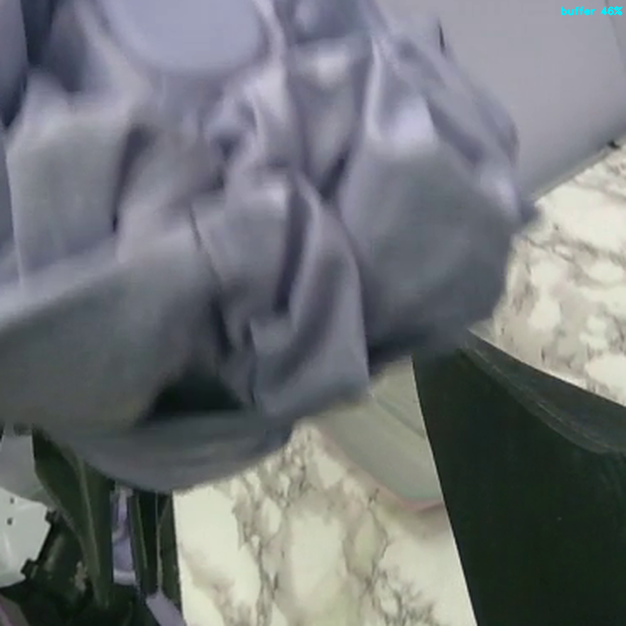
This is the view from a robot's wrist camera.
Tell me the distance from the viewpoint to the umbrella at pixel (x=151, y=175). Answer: Around 6.1 centimetres.
